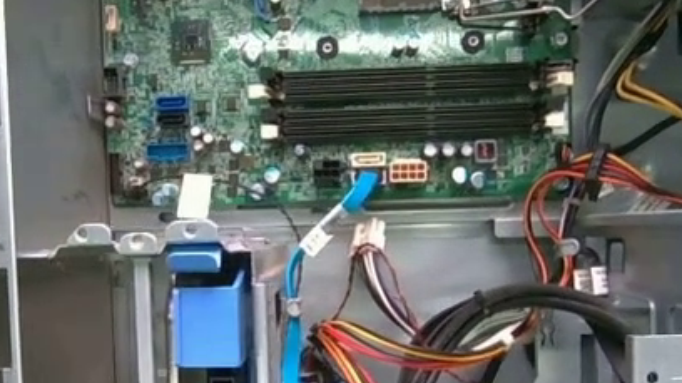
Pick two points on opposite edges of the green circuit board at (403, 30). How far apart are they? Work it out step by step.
True size ~ 24.6 cm
Edge pixels: (104, 30), (572, 30)
Size in the image = 572 - 104 = 468 px
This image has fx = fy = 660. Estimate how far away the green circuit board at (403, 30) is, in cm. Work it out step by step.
Depth = focal length * true size / size in the image = 660 * 24.6 / 468 = 34.7 cm
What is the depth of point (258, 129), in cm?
35.5
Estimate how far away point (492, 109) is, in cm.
34.0
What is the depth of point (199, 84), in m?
0.36
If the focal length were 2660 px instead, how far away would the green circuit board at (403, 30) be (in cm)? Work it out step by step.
Depth = focal length * true size / size in the image = 2660 * 24.6 / 468 = 139.8 cm
